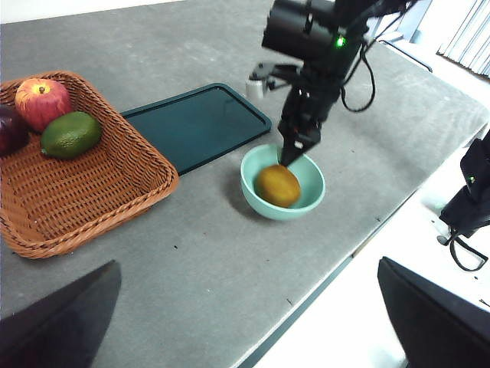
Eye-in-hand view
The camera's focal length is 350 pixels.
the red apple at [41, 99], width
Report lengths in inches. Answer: Approx. 2.6 in
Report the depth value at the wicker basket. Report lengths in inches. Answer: Approx. 17.3 in
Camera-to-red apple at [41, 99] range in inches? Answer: Approx. 18.3 in
